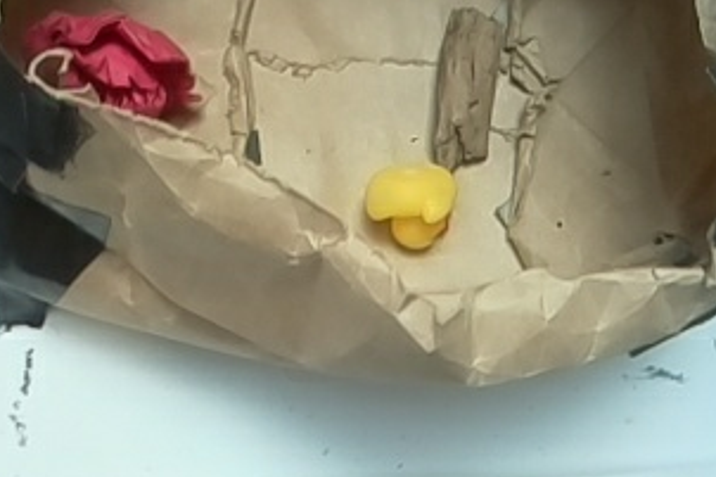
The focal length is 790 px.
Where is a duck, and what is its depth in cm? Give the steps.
Position in the image: (406, 202)
Endpoints: (366, 207), (454, 207)
Span in the image = 454 − 366 = 88 px
Actual span ≈ 3.2 cm
Distance from the camera = focal length × actual span ÷ span in the image = 790 × 3.2 ÷ 88 = 28.7 cm
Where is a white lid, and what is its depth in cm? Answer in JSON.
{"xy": [335, 437], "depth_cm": 29.6}
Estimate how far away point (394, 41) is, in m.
0.311
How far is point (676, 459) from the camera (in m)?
0.287
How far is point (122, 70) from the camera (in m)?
0.268
